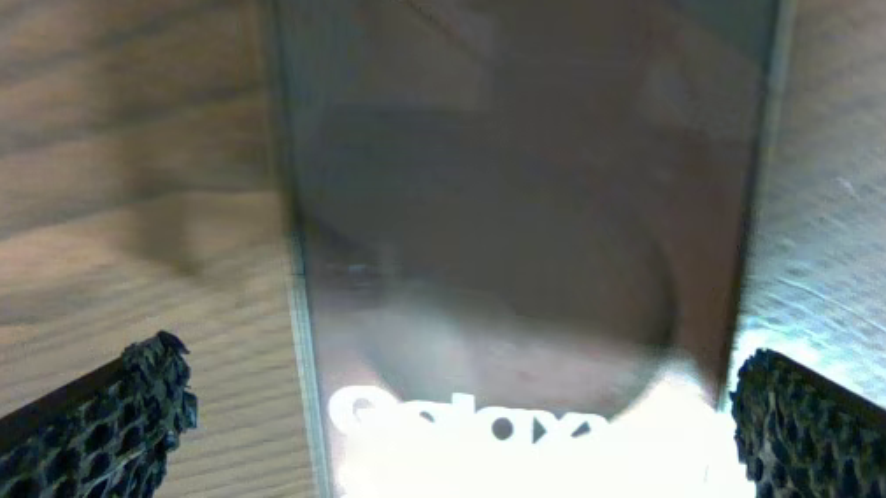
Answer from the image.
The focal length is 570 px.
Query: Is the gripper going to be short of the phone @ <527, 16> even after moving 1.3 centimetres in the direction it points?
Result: yes
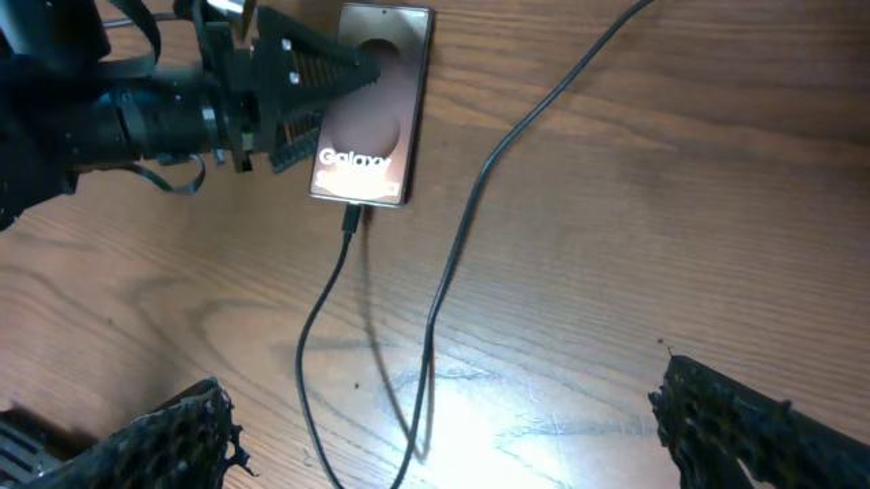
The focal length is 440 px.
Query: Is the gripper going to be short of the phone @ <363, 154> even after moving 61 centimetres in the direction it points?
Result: no
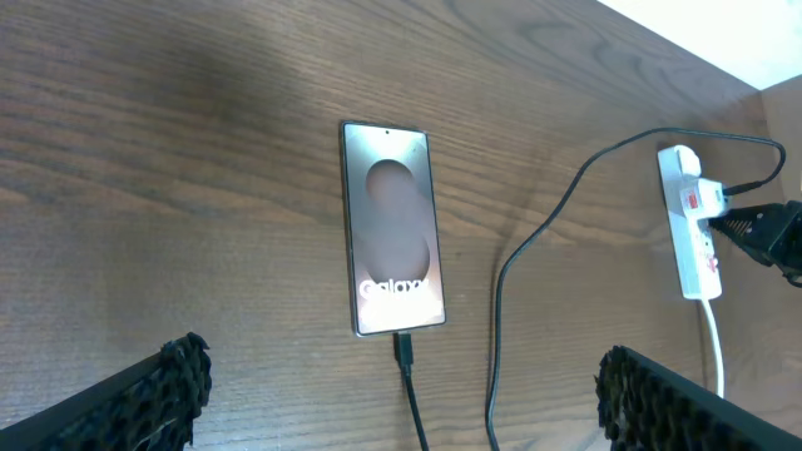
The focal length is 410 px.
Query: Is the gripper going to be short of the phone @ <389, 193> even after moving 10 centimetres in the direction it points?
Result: yes
